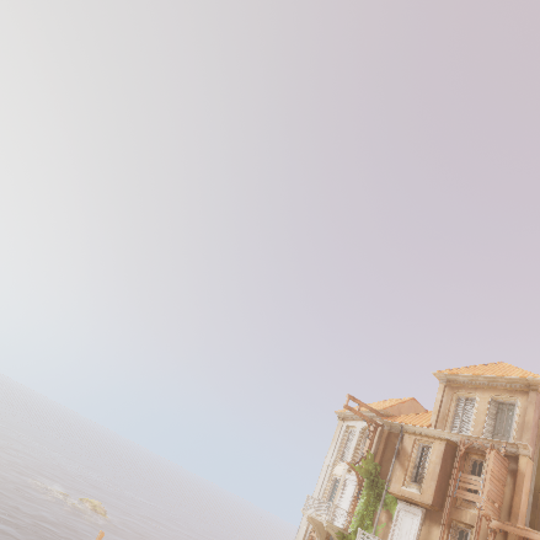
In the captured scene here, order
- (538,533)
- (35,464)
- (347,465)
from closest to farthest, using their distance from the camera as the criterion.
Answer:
(538,533) → (347,465) → (35,464)

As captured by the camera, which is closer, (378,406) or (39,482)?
(378,406)

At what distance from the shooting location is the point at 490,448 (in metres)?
22.5

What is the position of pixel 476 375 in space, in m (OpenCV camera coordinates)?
(12.75, 6.90, 25.48)

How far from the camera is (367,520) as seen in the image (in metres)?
24.1

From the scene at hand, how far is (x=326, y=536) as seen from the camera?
84.6 ft

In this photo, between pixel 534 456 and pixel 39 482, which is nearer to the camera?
pixel 534 456

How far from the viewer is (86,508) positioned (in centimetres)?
5429

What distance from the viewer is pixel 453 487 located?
22.3 metres

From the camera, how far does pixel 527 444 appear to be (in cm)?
2112

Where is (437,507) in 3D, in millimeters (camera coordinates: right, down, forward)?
(9341, 13627, 22067)

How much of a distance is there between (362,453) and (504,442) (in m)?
9.86

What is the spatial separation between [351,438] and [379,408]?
4004 mm

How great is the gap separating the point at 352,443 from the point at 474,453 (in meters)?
8.90

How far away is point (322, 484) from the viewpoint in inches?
1169

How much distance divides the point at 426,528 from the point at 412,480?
2586mm

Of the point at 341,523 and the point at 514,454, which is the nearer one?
the point at 514,454

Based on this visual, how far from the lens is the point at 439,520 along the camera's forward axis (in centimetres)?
2182

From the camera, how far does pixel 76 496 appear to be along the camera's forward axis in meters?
62.6

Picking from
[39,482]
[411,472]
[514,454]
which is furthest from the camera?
[39,482]

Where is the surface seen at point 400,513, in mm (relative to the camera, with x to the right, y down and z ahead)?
(7726, 14845, 23203)

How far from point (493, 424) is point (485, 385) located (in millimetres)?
2417

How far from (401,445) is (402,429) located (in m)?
1.34
